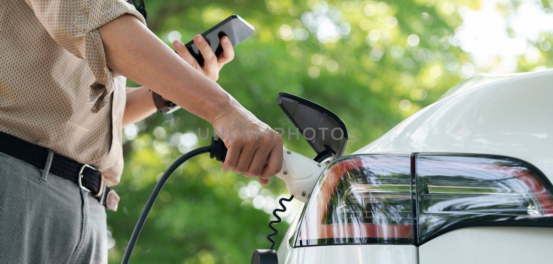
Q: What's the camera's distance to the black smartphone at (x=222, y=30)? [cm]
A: Its depth is about 154 centimetres.
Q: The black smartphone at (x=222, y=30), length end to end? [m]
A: I'd guess 0.13 metres.
